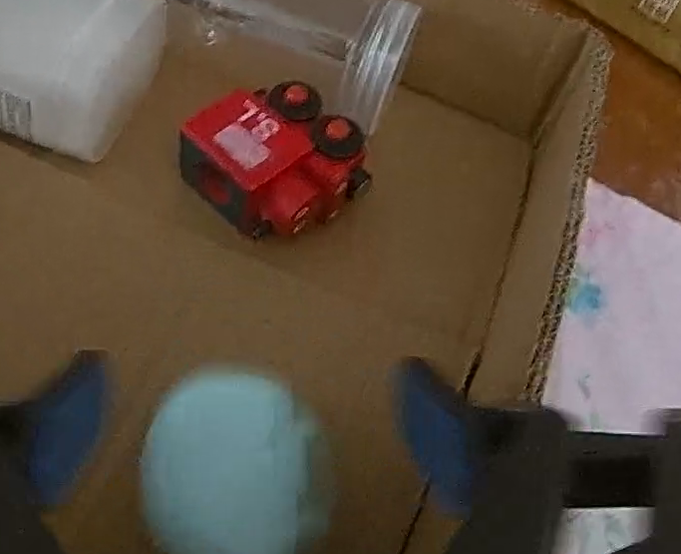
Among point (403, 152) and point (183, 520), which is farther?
point (403, 152)

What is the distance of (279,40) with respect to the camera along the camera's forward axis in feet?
0.86

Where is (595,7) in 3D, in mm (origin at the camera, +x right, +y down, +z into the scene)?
(151, -150, 391)

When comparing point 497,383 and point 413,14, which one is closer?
point 497,383

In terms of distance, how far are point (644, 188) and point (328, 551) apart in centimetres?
22.9

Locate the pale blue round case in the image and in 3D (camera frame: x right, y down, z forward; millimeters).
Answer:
(236,488), at (-18, 38, 127)

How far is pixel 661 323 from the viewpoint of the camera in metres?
0.29

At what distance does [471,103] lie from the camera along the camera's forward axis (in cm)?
30.6

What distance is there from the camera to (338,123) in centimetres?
24.5

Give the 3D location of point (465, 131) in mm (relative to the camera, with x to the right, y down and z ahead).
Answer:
(53, -60, 305)

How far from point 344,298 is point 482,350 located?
0.05 m

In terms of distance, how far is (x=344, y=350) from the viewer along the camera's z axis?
233 millimetres

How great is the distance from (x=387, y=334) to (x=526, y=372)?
72 mm

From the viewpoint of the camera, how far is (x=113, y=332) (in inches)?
8.70

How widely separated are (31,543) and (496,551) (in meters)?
0.04

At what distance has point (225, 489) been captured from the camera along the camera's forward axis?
0.416ft

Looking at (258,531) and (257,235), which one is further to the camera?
(257,235)

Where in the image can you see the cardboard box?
(565, 214)

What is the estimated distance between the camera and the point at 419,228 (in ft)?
0.89
